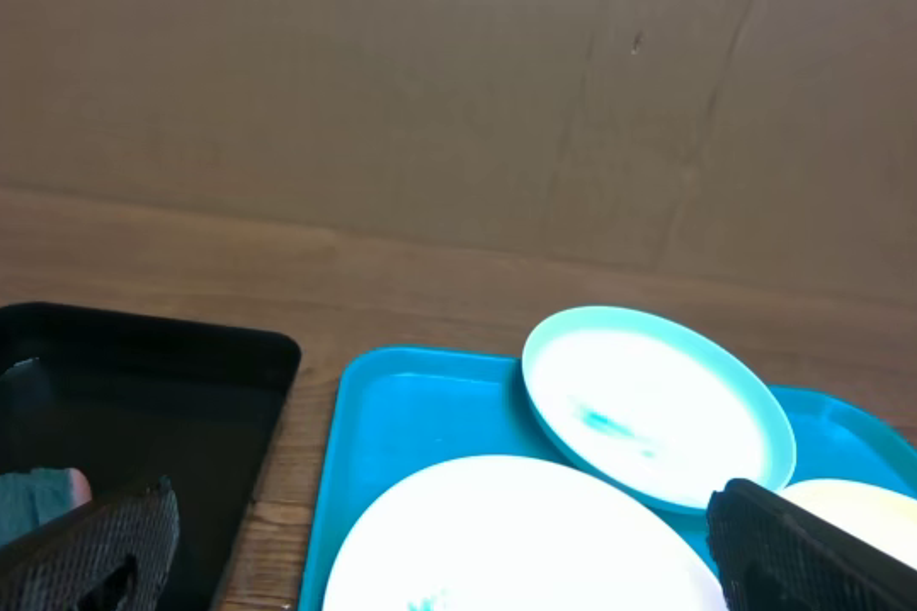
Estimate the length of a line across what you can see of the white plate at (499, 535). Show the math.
True span ~ 16.7 cm
Edges: (349, 534), (674, 534)
Span in pixels = 674 - 349 = 325 px
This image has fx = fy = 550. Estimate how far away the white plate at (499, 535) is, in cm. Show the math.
Distance = focal length * true span / span in pixels = 550 * 16.7 / 325 = 28.3 cm
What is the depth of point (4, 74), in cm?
51.9
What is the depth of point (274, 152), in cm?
56.7
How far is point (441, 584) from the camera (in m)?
0.261
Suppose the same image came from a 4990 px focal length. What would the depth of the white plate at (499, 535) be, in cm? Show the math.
Distance = focal length * true span / span in pixels = 4990 * 16.7 / 325 = 256.4 cm
